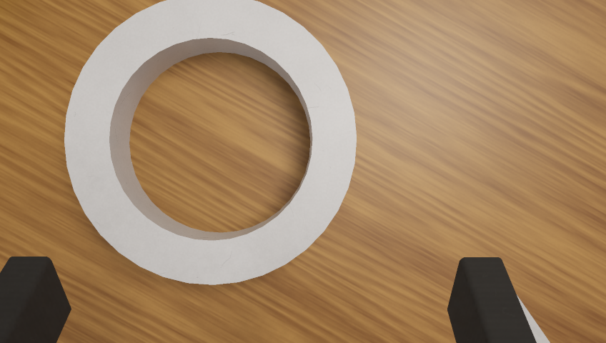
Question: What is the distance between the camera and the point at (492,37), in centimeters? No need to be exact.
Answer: ~22 cm

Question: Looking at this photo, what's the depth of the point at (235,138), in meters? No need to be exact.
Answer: ~0.22 m

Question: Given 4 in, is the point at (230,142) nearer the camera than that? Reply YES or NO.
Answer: NO

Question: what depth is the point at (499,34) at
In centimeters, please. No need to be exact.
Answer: ~22 cm

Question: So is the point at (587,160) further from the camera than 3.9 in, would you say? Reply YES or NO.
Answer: YES

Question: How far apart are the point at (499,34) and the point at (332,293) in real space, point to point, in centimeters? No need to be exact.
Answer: ~13 cm

